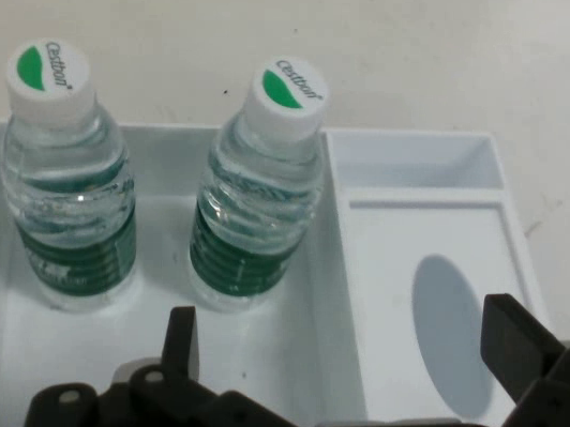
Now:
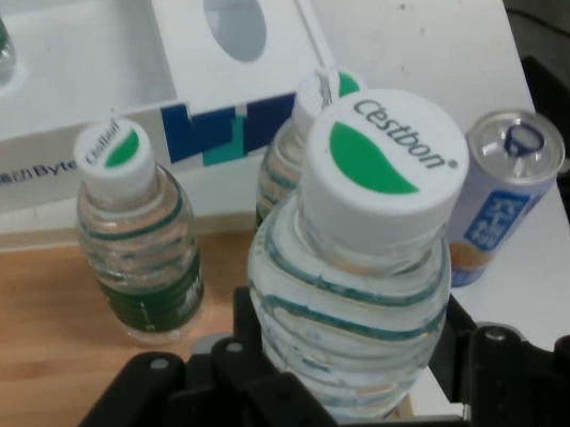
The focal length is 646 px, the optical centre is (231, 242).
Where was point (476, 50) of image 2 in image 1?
out of view
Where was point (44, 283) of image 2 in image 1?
out of view
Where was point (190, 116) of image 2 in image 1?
out of view
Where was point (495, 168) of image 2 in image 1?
out of view
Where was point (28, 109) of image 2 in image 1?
[137, 334]
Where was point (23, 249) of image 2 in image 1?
out of view
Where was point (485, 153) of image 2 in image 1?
out of view
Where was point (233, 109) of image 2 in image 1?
out of view
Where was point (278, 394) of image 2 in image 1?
on the gripper
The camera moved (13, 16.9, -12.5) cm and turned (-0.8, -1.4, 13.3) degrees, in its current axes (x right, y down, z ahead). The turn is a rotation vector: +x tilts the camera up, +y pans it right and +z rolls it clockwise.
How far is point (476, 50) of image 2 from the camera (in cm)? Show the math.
Same point in image 1: out of view, so can't triangulate
Estimated depth ~ 57.0 cm
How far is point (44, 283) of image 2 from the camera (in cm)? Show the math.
Same point in image 1: out of view, so can't triangulate
Estimated depth ~ 46.9 cm
